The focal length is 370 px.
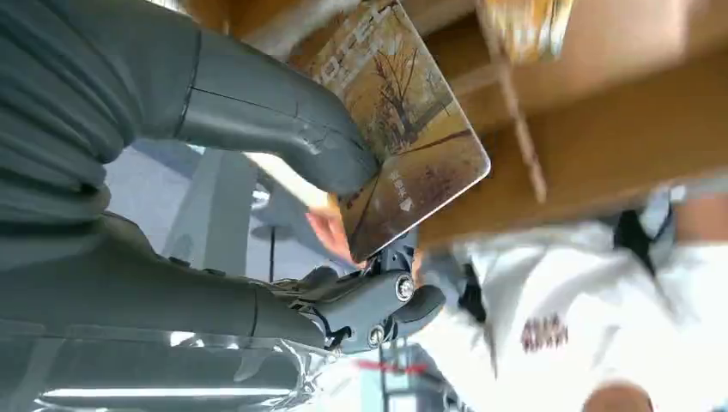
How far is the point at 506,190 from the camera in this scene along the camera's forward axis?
0.199m

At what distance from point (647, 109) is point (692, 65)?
2.9cm

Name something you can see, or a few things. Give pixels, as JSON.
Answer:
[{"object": "card", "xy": [403, 129]}]

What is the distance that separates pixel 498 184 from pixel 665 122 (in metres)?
0.081

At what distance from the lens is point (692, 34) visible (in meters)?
0.173

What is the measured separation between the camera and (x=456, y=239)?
0.201 meters

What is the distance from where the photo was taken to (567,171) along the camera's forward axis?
18.9 centimetres

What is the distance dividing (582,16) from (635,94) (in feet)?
0.170

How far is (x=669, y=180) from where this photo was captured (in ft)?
0.543

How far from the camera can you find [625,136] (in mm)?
183

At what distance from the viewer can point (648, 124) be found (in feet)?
0.590

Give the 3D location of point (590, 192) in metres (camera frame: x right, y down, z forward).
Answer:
(0.110, -0.008, 0.179)

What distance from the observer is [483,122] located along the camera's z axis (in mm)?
215

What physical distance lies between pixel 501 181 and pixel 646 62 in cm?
9.1

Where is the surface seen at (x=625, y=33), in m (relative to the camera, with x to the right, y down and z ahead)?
(0.124, -0.083, 0.175)
